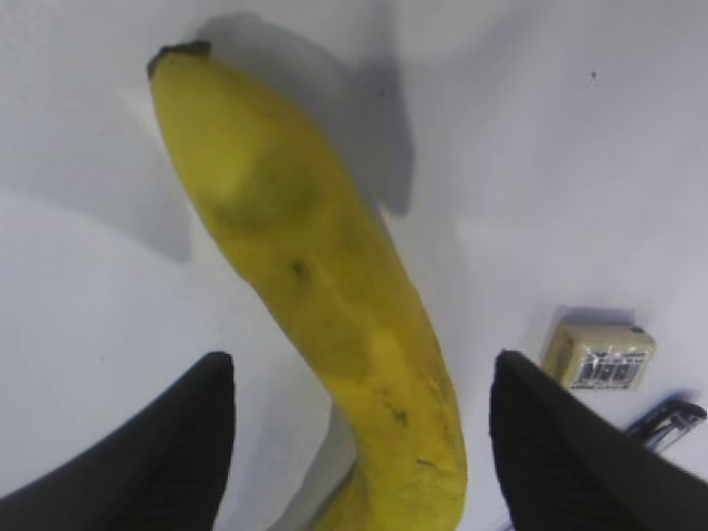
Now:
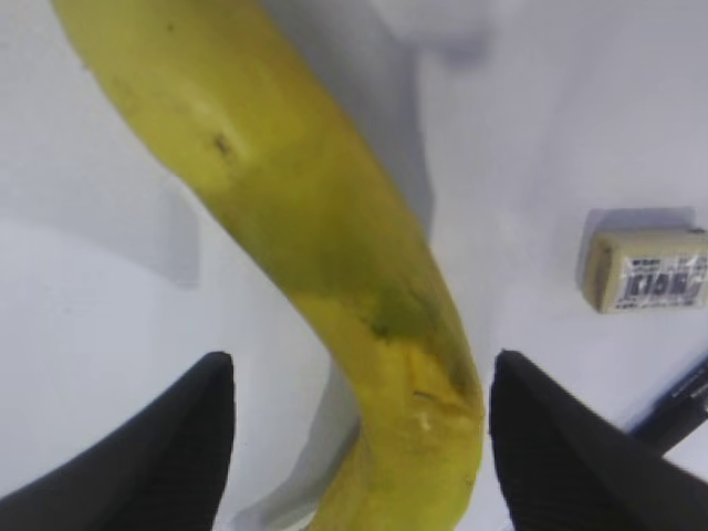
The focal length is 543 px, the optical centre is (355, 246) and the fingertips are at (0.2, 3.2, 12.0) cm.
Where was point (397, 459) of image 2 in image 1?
[395, 515]
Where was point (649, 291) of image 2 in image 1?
[598, 376]
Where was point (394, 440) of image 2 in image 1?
[395, 499]
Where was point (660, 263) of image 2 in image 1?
[609, 356]
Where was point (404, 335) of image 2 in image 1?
[418, 418]
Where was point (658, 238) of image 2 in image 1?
[609, 334]
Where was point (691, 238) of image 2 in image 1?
[633, 335]
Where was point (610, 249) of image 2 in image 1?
[571, 341]
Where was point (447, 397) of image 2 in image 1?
[444, 466]
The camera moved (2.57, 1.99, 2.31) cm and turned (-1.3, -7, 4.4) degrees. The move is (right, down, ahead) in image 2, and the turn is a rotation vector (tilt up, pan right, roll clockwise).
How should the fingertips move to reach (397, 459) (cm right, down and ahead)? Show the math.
Match in image 1: (395, 515)
Lens distortion: small
With the camera's turn undone = (395, 515) rotated by (1.3, 7, -4.4) degrees = (482, 498)
Shift in x = 482 - 397 = 85 px
Pixels from centre = 482 - 355 = 127 px
Depth = (focal length * move right - pixels from centre * move ahead) / shift = (543 * 2.57 - 127 * 2.31) / 85 = (1395.51 - 293.37) / 85 = 1102.14 / 85 = 13.0 cm
Right of the camera = (x - centre x) * depth / focal length = (397 - 355) * 13.0 / 543 = 1.0 cm
Down from the camera = (y - centre y) * depth / focal length = (459 - 246) * 13.0 / 543 = 5.1 cm
Offset = (right, down, depth) - fingertips = (1.0, 5.1, 13.0) - (0.2, 3.2, 12.0) = (0.8, 1.9, 1.0) cm
Between the fingers? no
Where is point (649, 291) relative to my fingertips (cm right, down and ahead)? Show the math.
Match in image 1: (598, 376)
Lens distortion: small
With the camera's turn undone = (598, 376) rotated by (1.3, 7, -4.4) degrees = (691, 348)
Shift in y = 348 - 291 = 57 px
Pixels from centre = 348 - 246 = 102 px
Depth = (focal length * move down - pixels from centre * move ahead) / shift = (543 * 1.99 - 102 * 2.31) / 57 = (1080.57 - 235.62) / 57 = 844.95 / 57 = 14.8 cm
Right of the camera = (x - centre x) * depth / focal length = (649 - 355) * 14.8 / 543 = 8.0 cm
Down from the camera = (y - centre y) * depth / focal length = (291 - 246) * 14.8 / 543 = 1.2 cm
Offset = (right, down, depth) - fingertips = (8.0, 1.2, 14.8) - (0.2, 3.2, 12.0) = (7.8, -2.0, 2.8) cm
Between the fingers? no
